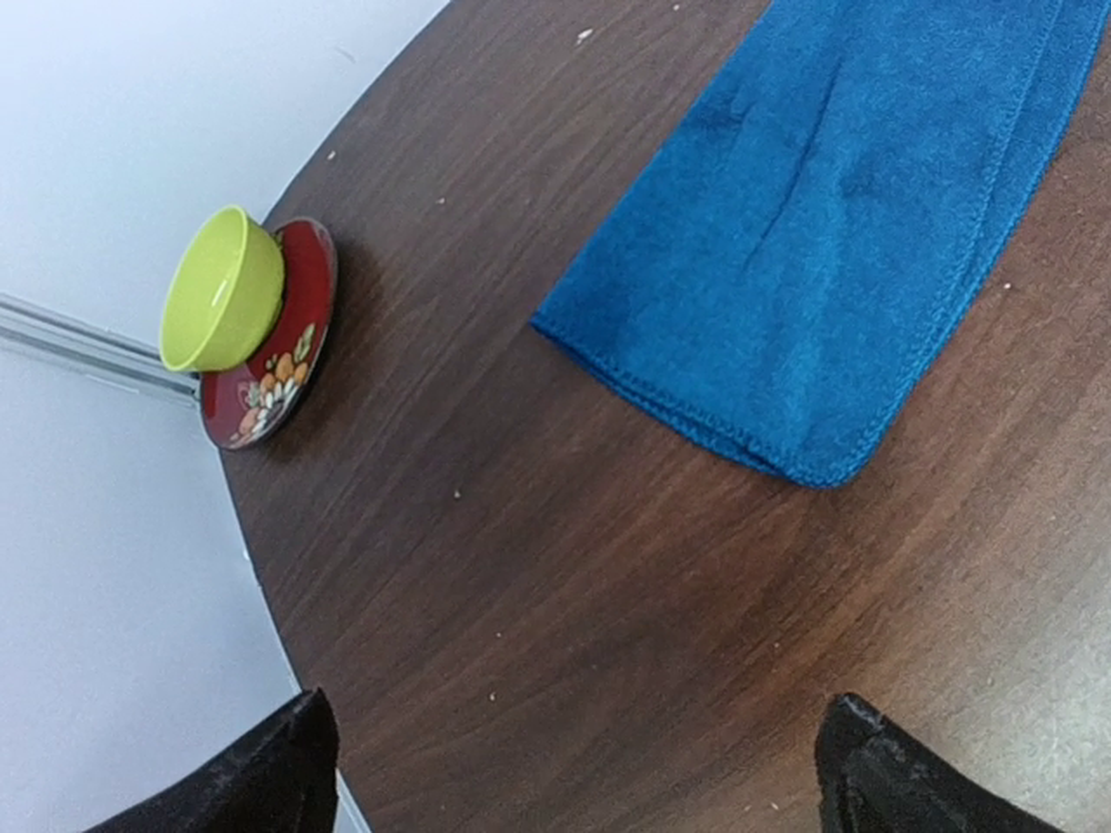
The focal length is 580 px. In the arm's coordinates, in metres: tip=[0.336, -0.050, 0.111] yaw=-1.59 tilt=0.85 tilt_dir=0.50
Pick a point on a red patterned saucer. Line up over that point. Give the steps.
Red patterned saucer: pixel (249, 400)
Going straight down, the gripper lands at: (727, 672)
Offset right in the image: about -0.290 m
Offset up in the image: about 0.140 m
Image right, in the arm's axes = (cos(yaw), sin(yaw)) = (cos(-1.59), sin(-1.59)) = (-0.019, -1.000)
Image up, in the arm's axes = (-sin(yaw), cos(yaw)) = (1.000, -0.019)
Move = offset right * image right + offset up * image up = -0.290 * (-0.019, -1.000) + 0.140 * (1.000, -0.019) = (0.146, 0.287) m
Goal = tip + move = (0.336, -0.050) + (0.146, 0.287) = (0.482, 0.237) m
Length of the move = sqrt(0.146^2 + 0.287^2) = 0.322 m
Lined up before the move (within 0.02 m)? 0.322 >= 0.02, so no
